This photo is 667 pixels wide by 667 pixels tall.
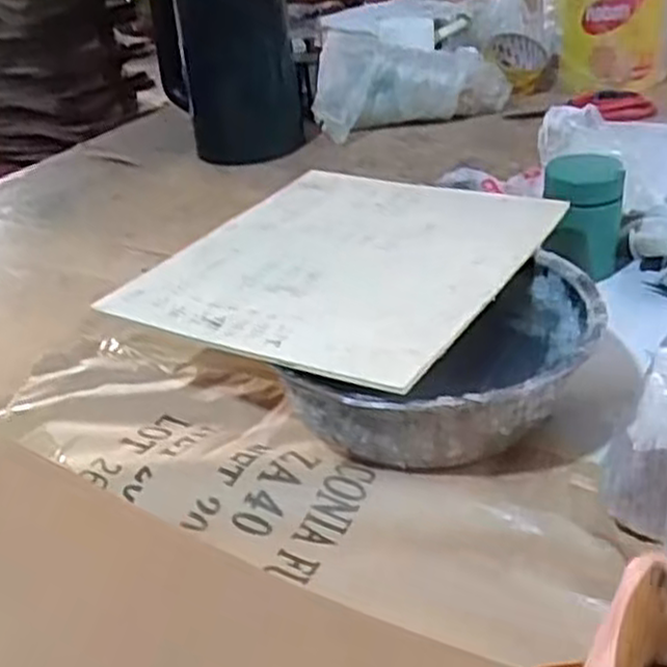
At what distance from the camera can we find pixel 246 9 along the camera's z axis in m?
0.996

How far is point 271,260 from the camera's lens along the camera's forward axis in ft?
1.934

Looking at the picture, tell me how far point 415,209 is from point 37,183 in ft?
2.021

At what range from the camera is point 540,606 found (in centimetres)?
40.2

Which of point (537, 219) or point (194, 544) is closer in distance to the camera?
point (194, 544)

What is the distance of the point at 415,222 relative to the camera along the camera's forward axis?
0.628 metres

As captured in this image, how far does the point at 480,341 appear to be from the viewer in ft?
1.753

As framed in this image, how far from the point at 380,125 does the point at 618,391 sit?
68.0cm

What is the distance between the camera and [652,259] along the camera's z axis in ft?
2.239

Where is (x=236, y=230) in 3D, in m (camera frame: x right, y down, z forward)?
(-0.077, -0.082, 0.644)

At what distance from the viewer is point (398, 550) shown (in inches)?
17.46

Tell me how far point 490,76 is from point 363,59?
0.595 ft

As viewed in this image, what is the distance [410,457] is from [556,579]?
4.04 inches

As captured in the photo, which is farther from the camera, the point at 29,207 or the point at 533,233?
the point at 29,207

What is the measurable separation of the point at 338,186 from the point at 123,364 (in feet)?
0.792

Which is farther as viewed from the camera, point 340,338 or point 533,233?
point 533,233

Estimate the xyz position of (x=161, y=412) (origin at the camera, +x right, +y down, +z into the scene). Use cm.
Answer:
(-12.2, 5.7, 57.8)

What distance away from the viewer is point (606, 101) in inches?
44.26

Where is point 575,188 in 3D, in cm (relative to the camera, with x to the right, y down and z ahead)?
(19.2, -11.5, 65.1)

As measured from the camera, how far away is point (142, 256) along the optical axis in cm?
84.1

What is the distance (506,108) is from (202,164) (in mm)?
423

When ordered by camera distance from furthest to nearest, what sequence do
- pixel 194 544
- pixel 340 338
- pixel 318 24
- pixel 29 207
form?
pixel 318 24
pixel 29 207
pixel 340 338
pixel 194 544

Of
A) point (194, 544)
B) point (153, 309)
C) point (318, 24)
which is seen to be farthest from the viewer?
point (318, 24)
